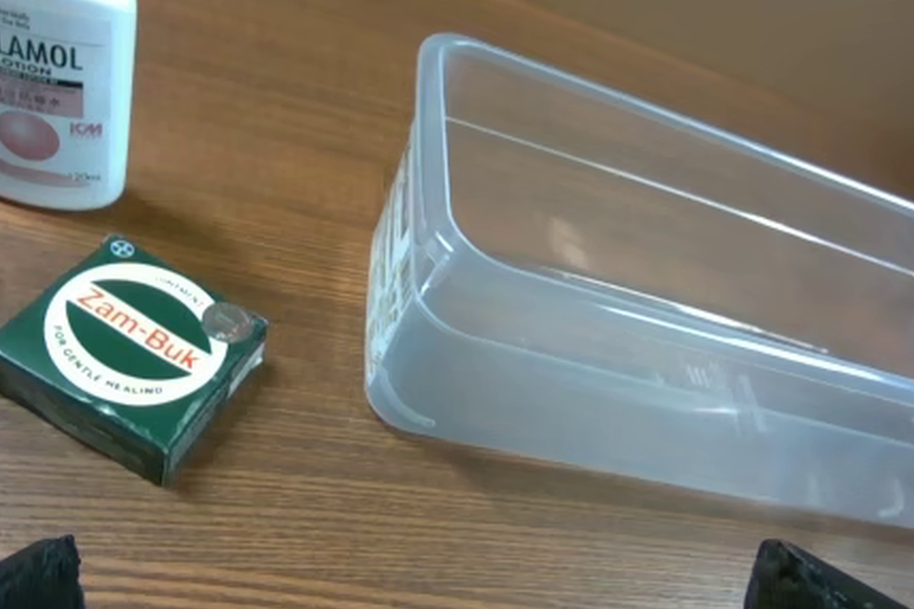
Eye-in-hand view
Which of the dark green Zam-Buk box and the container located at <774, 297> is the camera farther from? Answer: container
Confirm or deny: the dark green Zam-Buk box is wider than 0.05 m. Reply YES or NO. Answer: YES.
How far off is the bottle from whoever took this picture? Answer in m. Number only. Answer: 0.207
